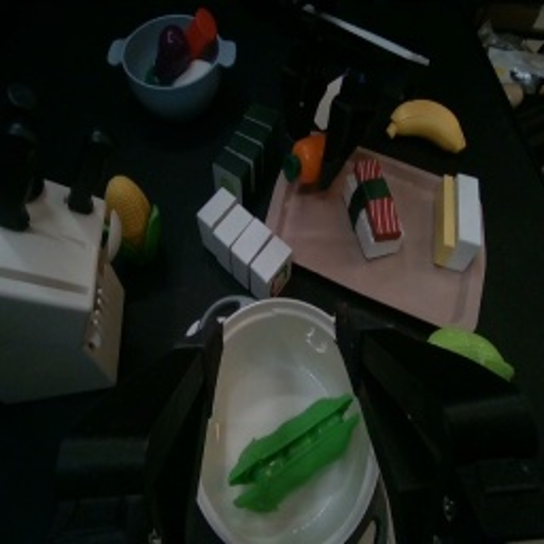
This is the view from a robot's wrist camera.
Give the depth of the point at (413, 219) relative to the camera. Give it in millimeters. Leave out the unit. 412
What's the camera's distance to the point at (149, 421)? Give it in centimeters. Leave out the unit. 6.2
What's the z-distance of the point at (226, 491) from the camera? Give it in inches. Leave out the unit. 10.9
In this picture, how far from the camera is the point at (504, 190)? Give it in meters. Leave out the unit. 0.437
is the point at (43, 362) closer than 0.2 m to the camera no
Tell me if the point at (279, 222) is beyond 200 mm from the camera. yes
